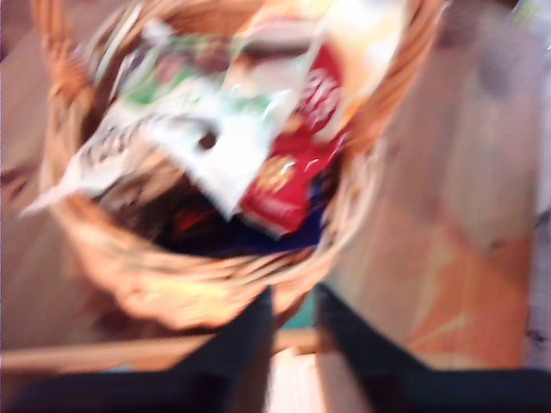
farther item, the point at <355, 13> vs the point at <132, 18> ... The point at <132, 18>.
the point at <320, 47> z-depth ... 18 cm.
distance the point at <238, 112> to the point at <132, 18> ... 11 cm.
